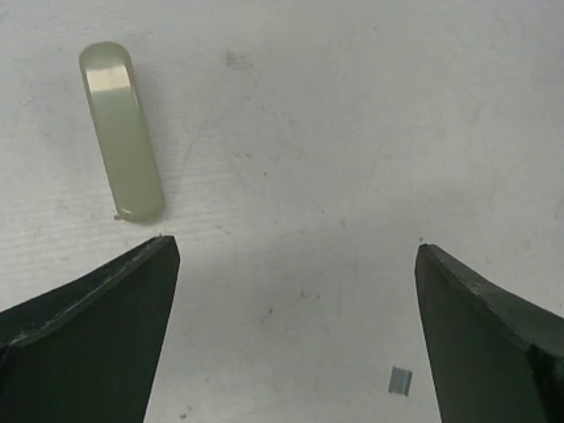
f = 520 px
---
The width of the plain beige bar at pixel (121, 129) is 3 centimeters.
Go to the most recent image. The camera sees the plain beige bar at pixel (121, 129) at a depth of 29 centimeters.
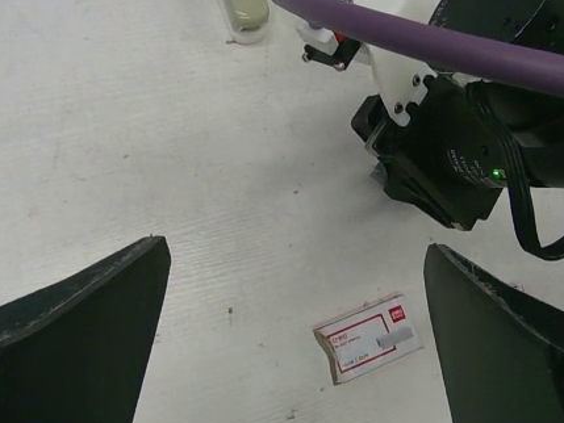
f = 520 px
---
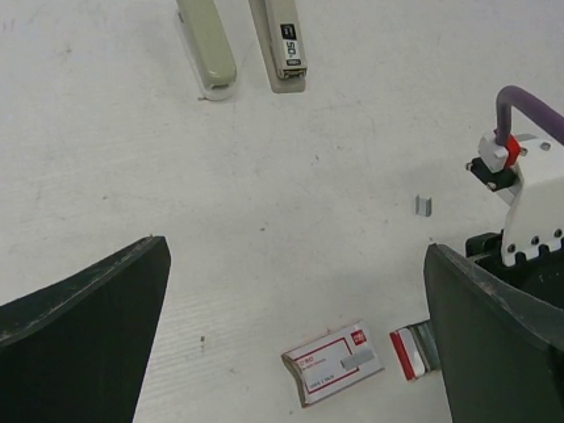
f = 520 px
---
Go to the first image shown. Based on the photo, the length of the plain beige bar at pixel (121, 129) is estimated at 10 centimeters.
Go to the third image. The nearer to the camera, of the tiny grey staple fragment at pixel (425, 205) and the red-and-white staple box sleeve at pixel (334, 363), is the red-and-white staple box sleeve.
